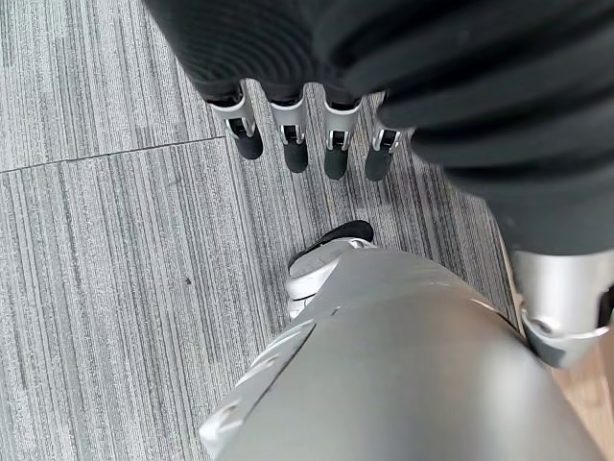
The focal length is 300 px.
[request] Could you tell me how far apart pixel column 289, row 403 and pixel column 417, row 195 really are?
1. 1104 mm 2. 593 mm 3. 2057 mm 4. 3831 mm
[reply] 2.
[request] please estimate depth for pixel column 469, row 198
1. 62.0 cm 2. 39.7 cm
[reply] 1.
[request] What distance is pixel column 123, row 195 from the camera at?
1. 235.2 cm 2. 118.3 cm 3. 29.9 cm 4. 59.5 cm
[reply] 4.
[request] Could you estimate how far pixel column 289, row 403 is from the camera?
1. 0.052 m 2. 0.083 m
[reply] 2.
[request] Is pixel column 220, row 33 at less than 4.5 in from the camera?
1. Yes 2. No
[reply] 1.
